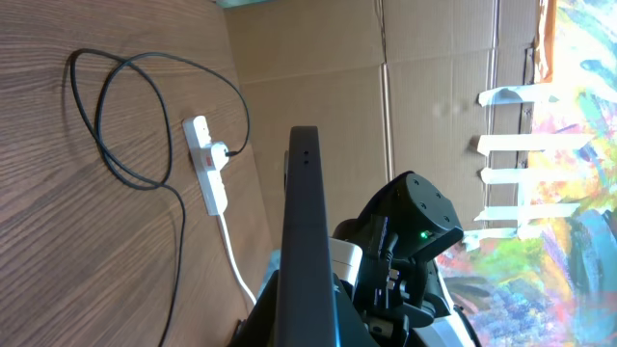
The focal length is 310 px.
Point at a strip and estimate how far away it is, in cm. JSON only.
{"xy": [523, 141], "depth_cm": 95.7}
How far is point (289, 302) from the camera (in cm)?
6.7
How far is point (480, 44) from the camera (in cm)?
87.0
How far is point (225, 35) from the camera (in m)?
0.89
